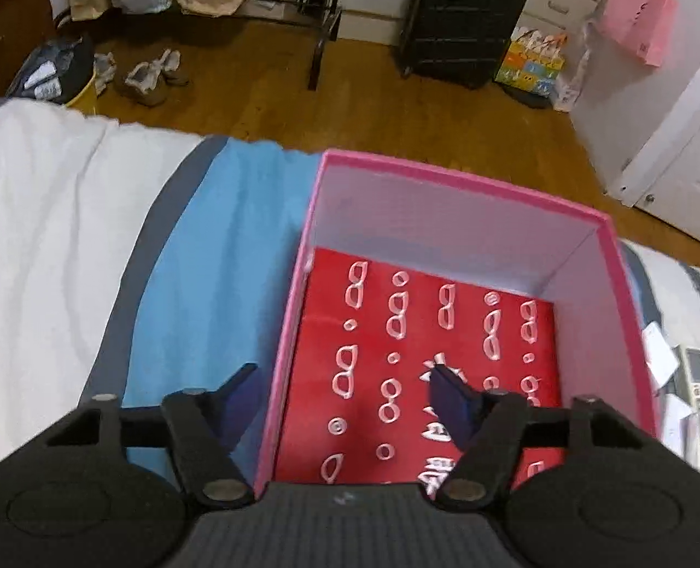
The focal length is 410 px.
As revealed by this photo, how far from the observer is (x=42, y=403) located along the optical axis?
0.211 meters

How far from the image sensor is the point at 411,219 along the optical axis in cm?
26.9

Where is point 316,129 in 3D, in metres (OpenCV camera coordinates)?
(-0.091, -0.425, 1.064)

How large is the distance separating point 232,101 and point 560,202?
3.469 ft

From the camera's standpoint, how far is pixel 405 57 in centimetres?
125.6

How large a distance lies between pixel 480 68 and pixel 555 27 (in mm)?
438

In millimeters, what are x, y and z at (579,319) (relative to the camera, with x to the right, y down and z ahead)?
(169, 27, 266)

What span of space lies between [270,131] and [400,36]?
2.215ft

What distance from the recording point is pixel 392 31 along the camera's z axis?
4.417ft

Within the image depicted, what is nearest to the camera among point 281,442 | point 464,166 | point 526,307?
point 281,442

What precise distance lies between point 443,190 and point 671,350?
0.288 metres

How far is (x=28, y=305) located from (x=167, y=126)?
0.880 m

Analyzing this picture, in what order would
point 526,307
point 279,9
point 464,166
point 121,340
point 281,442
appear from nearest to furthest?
point 281,442 → point 121,340 → point 526,307 → point 464,166 → point 279,9

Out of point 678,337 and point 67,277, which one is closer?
point 67,277

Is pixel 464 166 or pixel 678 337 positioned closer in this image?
pixel 678 337

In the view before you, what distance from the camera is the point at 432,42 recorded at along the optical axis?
46.86 inches

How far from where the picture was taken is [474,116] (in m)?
1.266

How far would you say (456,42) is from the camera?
118.3cm

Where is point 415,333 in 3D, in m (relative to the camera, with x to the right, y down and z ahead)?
(0.044, 0.033, 0.270)

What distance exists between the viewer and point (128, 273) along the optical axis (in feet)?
0.899

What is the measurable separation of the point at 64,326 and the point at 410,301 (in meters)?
0.251

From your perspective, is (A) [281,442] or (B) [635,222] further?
(B) [635,222]

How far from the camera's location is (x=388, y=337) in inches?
10.37
